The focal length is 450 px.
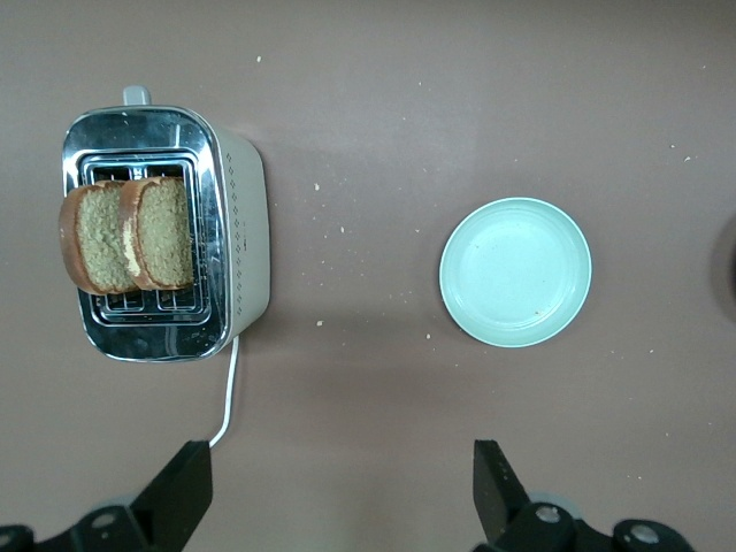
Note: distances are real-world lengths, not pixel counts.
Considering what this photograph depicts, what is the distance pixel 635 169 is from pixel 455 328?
1.029 feet

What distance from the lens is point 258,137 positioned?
0.583m

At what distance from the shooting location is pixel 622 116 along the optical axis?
569 mm

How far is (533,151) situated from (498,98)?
0.266 feet

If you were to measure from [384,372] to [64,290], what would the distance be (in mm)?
463

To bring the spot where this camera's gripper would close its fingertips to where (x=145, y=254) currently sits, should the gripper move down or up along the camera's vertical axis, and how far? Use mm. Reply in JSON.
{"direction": "up", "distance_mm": 85}

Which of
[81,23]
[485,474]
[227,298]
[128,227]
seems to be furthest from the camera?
[81,23]

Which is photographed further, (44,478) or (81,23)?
(44,478)

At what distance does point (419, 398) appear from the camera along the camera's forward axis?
2.077ft

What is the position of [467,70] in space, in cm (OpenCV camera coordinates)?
(12.2, -26.8, 56.5)

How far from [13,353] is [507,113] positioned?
2.509 ft

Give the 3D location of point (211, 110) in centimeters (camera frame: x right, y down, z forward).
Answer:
(-21.0, -22.2, 57.9)

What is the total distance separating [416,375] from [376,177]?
0.278 m

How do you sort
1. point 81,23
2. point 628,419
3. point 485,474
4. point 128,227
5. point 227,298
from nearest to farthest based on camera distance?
point 485,474 → point 128,227 → point 227,298 → point 81,23 → point 628,419

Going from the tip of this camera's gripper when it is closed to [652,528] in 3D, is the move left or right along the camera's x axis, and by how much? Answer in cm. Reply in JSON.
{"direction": "right", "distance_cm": 7.1}

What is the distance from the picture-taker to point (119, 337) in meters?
0.441

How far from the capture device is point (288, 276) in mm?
610

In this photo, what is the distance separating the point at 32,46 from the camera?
1.872 ft

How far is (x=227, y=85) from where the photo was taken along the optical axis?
22.57 inches

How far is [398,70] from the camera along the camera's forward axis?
1.859 feet

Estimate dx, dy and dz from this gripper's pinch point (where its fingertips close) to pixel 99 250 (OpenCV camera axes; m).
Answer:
(-0.238, -0.090, 0.240)

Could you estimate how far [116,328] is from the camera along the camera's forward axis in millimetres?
439

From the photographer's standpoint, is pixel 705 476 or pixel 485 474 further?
pixel 705 476

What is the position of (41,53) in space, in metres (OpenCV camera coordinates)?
(-0.426, -0.294, 0.572)

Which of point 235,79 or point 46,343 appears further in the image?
point 46,343

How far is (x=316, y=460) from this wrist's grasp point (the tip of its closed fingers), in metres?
0.532

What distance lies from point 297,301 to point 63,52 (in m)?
0.440
